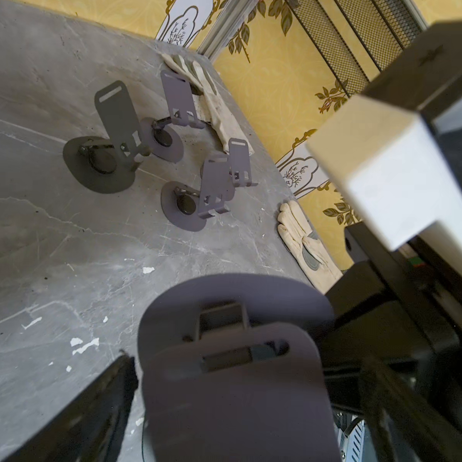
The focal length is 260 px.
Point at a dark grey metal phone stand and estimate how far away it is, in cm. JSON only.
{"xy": [161, 137], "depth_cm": 43.9}
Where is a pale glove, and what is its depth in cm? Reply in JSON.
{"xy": [297, 233], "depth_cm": 60.3}
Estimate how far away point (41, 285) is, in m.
0.242
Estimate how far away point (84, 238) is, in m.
0.287
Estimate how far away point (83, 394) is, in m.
0.075
